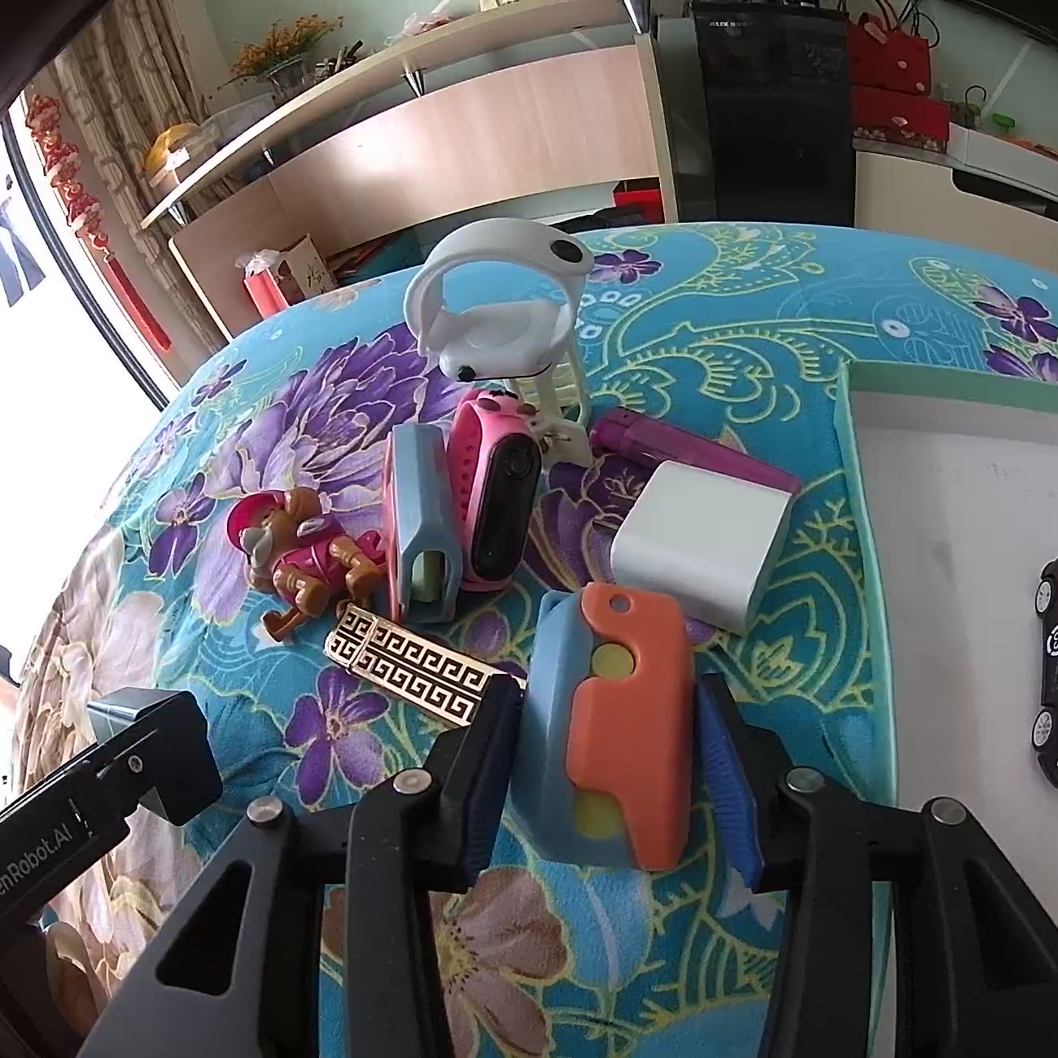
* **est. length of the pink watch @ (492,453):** 6.3 centimetres
